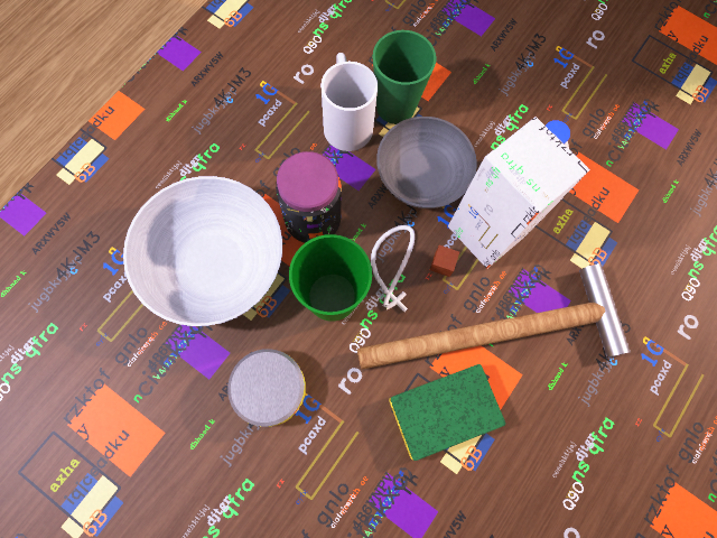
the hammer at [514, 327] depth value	65 cm
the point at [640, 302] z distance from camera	69 cm
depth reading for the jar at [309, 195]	59 cm
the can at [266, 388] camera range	62 cm
